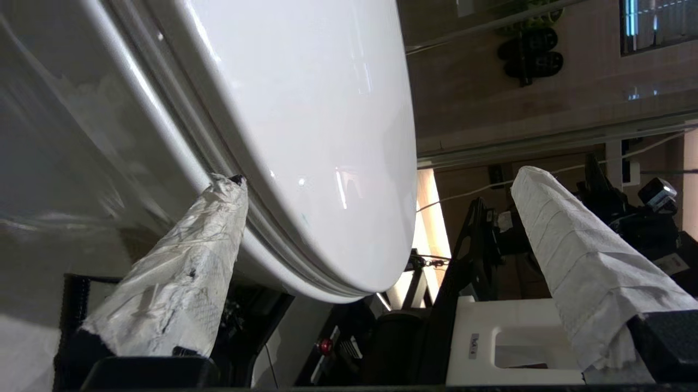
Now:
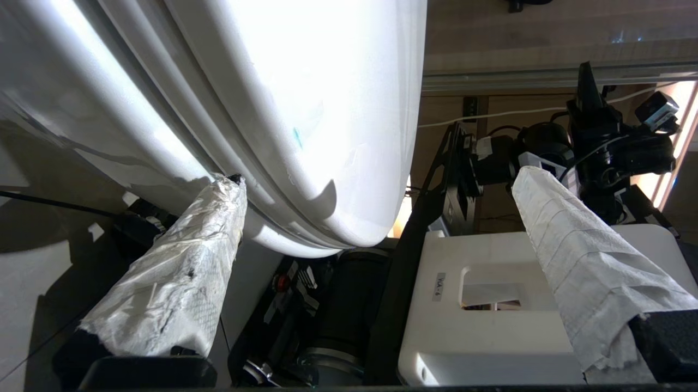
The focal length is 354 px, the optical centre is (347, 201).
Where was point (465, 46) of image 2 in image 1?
[484, 121]
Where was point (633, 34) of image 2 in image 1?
[647, 88]
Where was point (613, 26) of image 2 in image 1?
[622, 84]
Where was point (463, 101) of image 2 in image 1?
[488, 170]
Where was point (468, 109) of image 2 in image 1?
[494, 177]
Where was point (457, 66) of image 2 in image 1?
[477, 141]
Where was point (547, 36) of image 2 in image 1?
[560, 102]
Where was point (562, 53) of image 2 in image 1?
[573, 117]
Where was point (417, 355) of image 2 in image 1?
out of view
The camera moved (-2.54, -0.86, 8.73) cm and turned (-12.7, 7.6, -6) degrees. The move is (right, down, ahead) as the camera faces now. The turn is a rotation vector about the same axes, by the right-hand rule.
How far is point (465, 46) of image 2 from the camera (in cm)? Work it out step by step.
In image 1: (484, 121)
Lens distortion: small
Corrected for the turn = (484, 121) rotated by (12.7, -7.6, 6) degrees = (452, 52)
Shift in x = 452 − 465 = -13 px
Pixels from centre = 452 − 347 = 105 px
Depth = (focal length × move right − pixels from centre × move ahead) ÷ shift = (354 × (-2.54) − 105 × 8.73) ÷ (-13) = (-899.16 − 916.65) ÷ (-13) = -1815.81 ÷ (-13) = 139.7 cm
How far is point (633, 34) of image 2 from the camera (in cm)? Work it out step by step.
In image 1: (647, 88)
Lens distortion: too large to triangulate
Depth ≈ 118.1 cm
